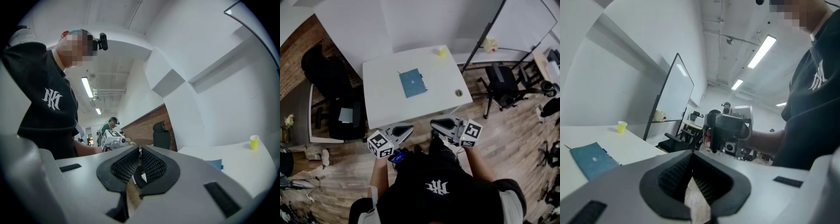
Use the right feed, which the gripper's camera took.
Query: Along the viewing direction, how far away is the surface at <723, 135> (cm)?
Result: ~21.8 centimeters.
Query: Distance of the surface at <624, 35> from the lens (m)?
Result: ~0.402 meters.
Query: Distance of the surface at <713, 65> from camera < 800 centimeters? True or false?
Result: True.
